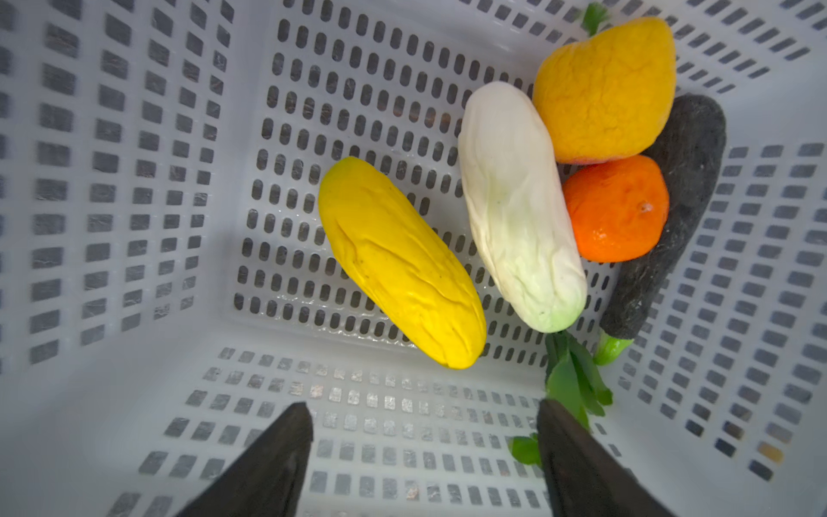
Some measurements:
**If the wrist camera were rolled a full turn about its viewing axis before the shot, which side of the long yellow fruit at (x=392, y=253) would the orange at (x=616, y=194) appear on, right or left?**
right

**Poking the orange at (x=616, y=194) so it drifts toward the long yellow fruit at (x=392, y=253): left or right side, as the camera sees it?**
right

